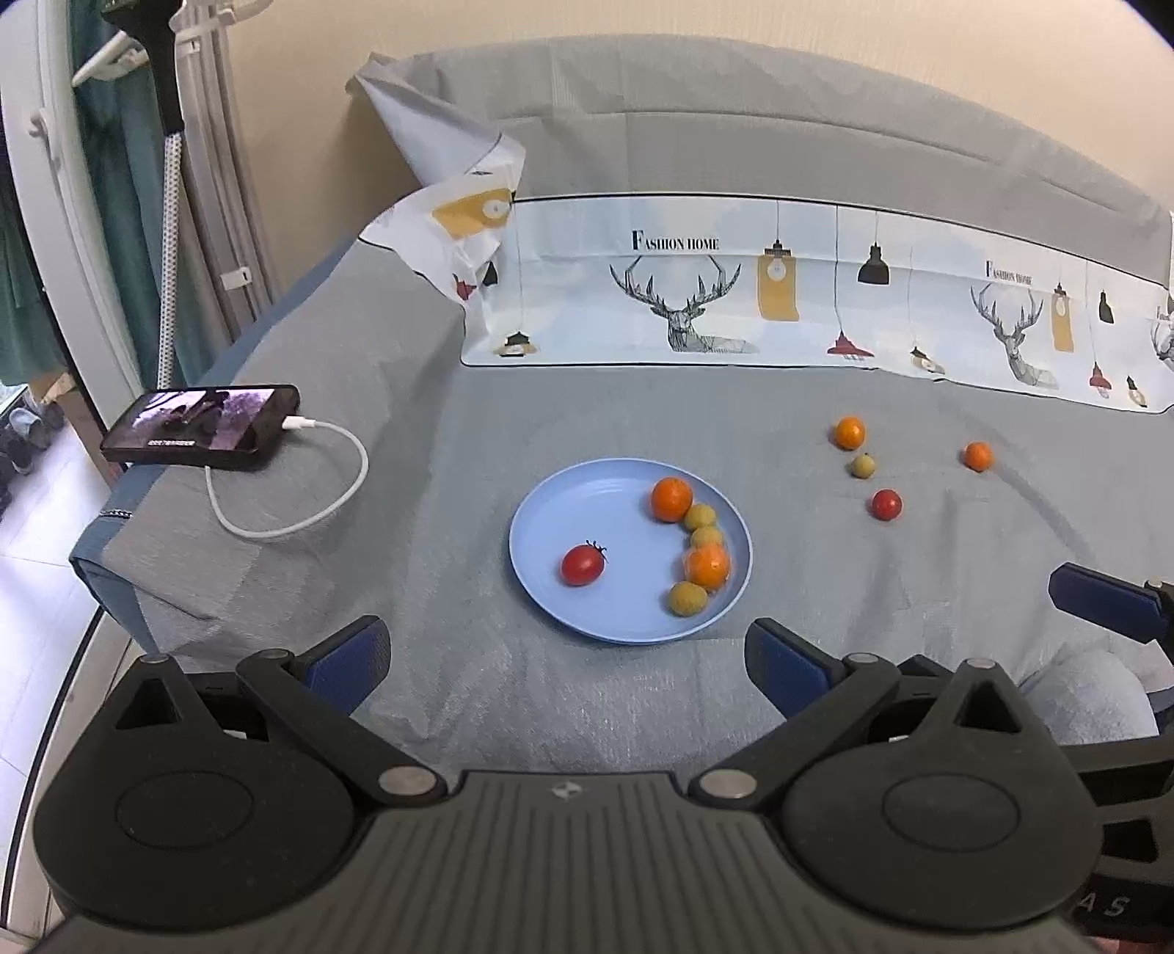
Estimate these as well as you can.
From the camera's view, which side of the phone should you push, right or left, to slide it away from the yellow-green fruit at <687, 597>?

right

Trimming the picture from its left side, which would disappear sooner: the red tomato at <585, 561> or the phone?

the phone

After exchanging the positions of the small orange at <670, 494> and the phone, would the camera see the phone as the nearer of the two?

no

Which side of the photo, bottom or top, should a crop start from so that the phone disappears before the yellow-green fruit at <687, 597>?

top

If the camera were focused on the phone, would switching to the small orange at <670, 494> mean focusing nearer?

no

